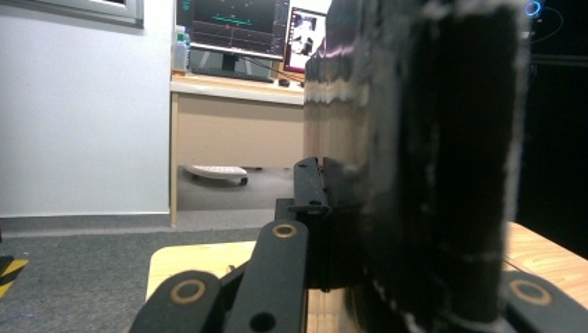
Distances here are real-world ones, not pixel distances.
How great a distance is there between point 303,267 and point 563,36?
166.1 centimetres

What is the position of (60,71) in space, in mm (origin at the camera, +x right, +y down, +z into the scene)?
(-913, -371, 1164)

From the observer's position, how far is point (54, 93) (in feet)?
3.888

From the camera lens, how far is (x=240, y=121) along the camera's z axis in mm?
1467

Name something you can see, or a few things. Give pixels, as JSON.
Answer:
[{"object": "magazine", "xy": [416, 172]}]

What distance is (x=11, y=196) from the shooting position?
4.180ft

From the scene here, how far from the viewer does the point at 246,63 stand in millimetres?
1765

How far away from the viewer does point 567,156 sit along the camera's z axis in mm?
1284

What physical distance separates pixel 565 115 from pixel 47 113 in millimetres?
2151

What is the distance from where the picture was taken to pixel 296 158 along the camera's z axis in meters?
1.640

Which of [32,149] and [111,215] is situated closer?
[32,149]

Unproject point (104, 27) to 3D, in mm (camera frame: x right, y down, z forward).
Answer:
(-734, -541, 1155)

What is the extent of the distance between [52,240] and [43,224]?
9.7 cm

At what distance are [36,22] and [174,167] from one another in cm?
72.6

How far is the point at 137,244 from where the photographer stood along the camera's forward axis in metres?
1.362

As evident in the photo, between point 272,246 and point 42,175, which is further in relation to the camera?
point 42,175

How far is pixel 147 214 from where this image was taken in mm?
1475
